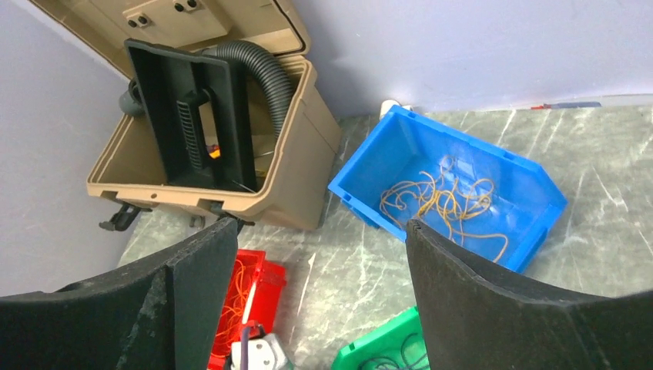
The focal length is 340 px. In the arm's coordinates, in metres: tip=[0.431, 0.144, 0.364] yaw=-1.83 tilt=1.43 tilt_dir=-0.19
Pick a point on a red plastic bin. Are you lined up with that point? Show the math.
Red plastic bin: at (264, 274)
Going straight down, the gripper lands at: (448, 327)
Error right in the image ≈ -0.242 m
Error up in the image ≈ 0.080 m
Image right, in the arm's axes = (cos(yaw), sin(yaw)) = (cos(-1.83), sin(-1.83)) = (-0.256, -0.967)
Image up, in the arm's axes = (-sin(yaw), cos(yaw)) = (0.967, -0.256)
Move = error right × image right + error up × image up = -0.242 × (-0.256, -0.967) + 0.080 × (0.967, -0.256) = (0.139, 0.214) m
Goal = tip + move = (0.431, 0.144) + (0.139, 0.214) = (0.570, 0.358) m
Length of the move = √(0.139² + 0.214²) = 0.255 m
Lined up (within 0.02 m)? 0.255 ≥ 0.02, so no
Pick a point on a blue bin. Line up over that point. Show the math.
Blue bin: at (411, 146)
Going straight down, the gripper lands at: (448, 327)
Error right in the image ≈ -0.006 m
Error up in the image ≈ 0.258 m
Image right, in the arm's axes = (cos(yaw), sin(yaw)) = (cos(-1.83), sin(-1.83)) = (-0.256, -0.967)
Image up, in the arm's axes = (-sin(yaw), cos(yaw)) = (0.967, -0.256)
Move = error right × image right + error up × image up = -0.006 × (-0.256, -0.967) + 0.258 × (0.967, -0.256) = (0.251, -0.060) m
Goal = tip + move = (0.431, 0.144) + (0.251, -0.060) = (0.682, 0.084) m
Length of the move = √(0.251² + (-0.060)²) = 0.258 m
Lined up before moving (within 0.02 m)? 0.258 ≥ 0.02, so no
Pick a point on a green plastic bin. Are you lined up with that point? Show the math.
Green plastic bin: at (377, 346)
Going straight down, the gripper lands at: (448, 327)
Error right in the image ≈ -0.079 m
Error up in the image ≈ -0.023 m
Image right, in the arm's axes = (cos(yaw), sin(yaw)) = (cos(-1.83), sin(-1.83)) = (-0.256, -0.967)
Image up, in the arm's axes = (-sin(yaw), cos(yaw)) = (0.967, -0.256)
Move = error right × image right + error up × image up = -0.079 × (-0.256, -0.967) + (-0.023) × (0.967, -0.256) = (-0.002, 0.082) m
Goal = tip + move = (0.431, 0.144) + (-0.002, 0.082) = (0.429, 0.226) m
Length of the move = √((-0.002)² + 0.082²) = 0.082 m
Lined up (within 0.02 m)? 0.082 ≥ 0.02, so no
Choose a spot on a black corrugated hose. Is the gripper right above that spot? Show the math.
Black corrugated hose: at (239, 50)
Going straight down, the gripper lands at: (448, 327)
Error right in the image ≈ -0.200 m
Error up in the image ≈ 0.360 m
Image right, in the arm's axes = (cos(yaw), sin(yaw)) = (cos(-1.83), sin(-1.83)) = (-0.256, -0.967)
Image up, in the arm's axes = (-sin(yaw), cos(yaw)) = (0.967, -0.256)
Move = error right × image right + error up × image up = -0.200 × (-0.256, -0.967) + 0.360 × (0.967, -0.256) = (0.399, 0.101) m
Goal = tip + move = (0.431, 0.144) + (0.399, 0.101) = (0.830, 0.245) m
Length of the move = √(0.399² + 0.101²) = 0.412 m
Lined up (within 0.02 m)? 0.412 ≥ 0.02, so no
